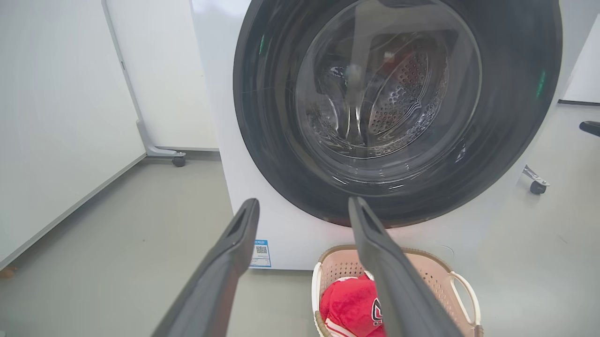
What distance is the spot at (265,256) from the camera at?
1: 24.9 centimeters
2: 54.0 centimeters

2: 54.0 centimeters

What distance is the spot at (463,246) from the camera at?
1: 90.2 centimeters
2: 14.8 centimeters
3: 27.1 centimeters
4: 49.4 centimeters

4: 49.4 centimeters

What distance is the spot at (448,60) from the camera at?
1: 61.8 centimeters
2: 114.8 centimeters
3: 33.3 centimeters

3: 33.3 centimeters

What distance is the spot at (504,47) from the camera at?
1: 14.9 centimeters
2: 28.3 centimeters

2: 28.3 centimeters

What distance is the spot at (126,45) from the camera at?
1: 84.6 centimeters
2: 177.9 centimeters

1: 84.6 centimeters

What distance is the spot at (537,269) from the camera at?
1: 58.1 centimeters
2: 124.2 centimeters
3: 27.2 centimeters
4: 12.7 centimeters

1: 58.1 centimeters

Along the viewing direction, how far away is the spot at (464,76)?
1: 33.4 centimeters
2: 19.2 centimeters

1: 33.4 centimeters

How far would I have to move to get from the spot at (126,45) to the spot at (265,256) in a straight line?
1: 95.3 centimeters
2: 167.6 centimeters

1: 95.3 centimeters

